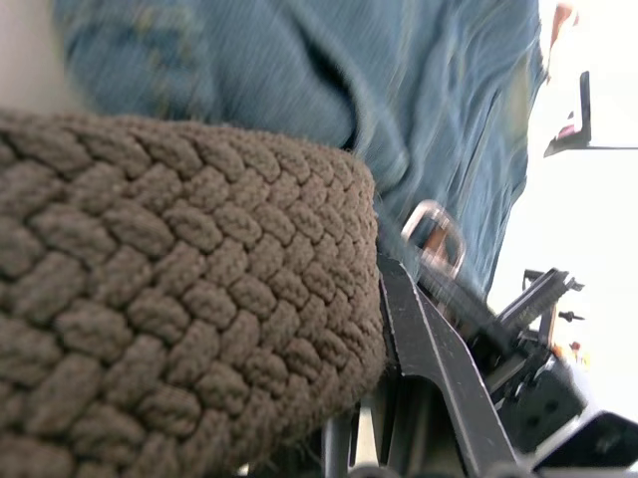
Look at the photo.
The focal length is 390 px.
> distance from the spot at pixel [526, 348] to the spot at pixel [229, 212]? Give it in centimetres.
15.2
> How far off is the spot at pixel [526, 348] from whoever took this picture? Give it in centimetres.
15.9
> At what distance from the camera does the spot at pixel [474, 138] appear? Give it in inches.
10.3
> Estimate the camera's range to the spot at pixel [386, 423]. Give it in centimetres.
6.2
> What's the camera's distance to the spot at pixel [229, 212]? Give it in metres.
0.054
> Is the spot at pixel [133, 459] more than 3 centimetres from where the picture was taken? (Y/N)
Y
